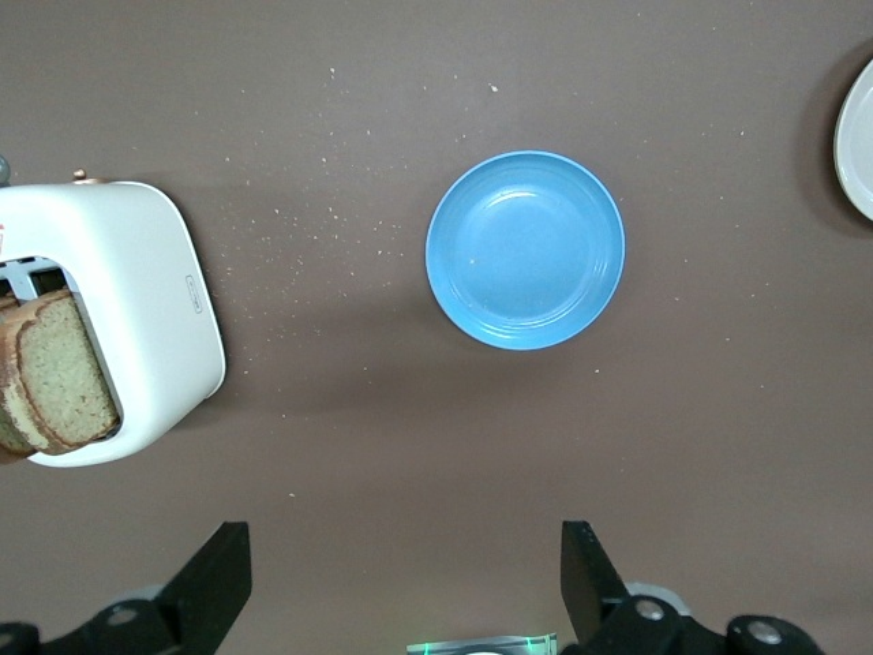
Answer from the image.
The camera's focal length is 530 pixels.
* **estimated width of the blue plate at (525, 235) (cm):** 20
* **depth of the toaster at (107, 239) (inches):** 16
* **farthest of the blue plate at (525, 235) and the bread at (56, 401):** blue plate
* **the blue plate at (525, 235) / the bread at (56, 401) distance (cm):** 42
